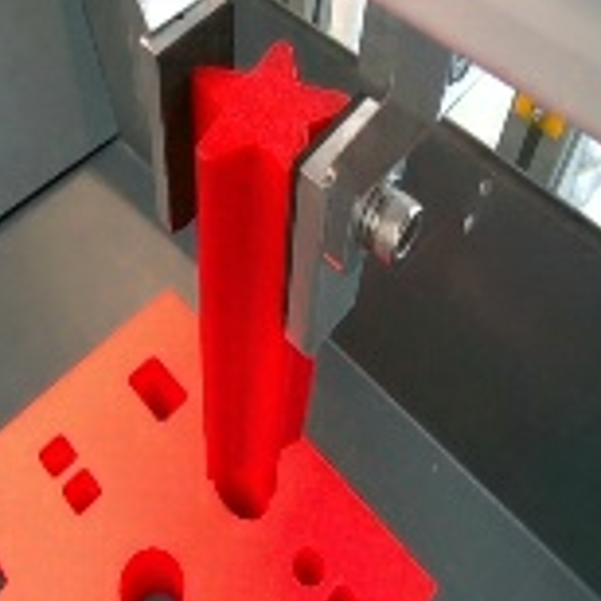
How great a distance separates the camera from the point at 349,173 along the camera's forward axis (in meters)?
0.114

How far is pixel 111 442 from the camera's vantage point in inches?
14.08

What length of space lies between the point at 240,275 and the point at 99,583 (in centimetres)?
23.3

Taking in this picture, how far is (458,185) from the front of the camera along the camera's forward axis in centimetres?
36.1

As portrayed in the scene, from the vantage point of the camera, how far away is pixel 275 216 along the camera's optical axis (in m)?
0.127

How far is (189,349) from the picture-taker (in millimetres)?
403

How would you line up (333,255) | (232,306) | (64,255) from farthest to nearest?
(64,255) > (232,306) > (333,255)

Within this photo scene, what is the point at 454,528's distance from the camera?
41.8cm

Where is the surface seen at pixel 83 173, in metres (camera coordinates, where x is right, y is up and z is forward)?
(-0.201, 0.089, 0.554)

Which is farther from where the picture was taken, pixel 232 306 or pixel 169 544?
pixel 169 544

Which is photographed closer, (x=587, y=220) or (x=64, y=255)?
(x=587, y=220)

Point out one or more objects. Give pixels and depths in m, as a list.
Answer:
- rod (251, 271): 0.136 m

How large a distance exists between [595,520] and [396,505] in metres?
0.119

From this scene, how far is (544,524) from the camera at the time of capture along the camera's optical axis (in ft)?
1.365

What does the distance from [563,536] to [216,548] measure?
23.0 centimetres

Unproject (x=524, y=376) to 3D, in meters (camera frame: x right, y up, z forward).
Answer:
(0.133, -0.035, 0.383)

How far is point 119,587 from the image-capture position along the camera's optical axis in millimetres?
313

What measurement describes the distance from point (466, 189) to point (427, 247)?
1.66 inches
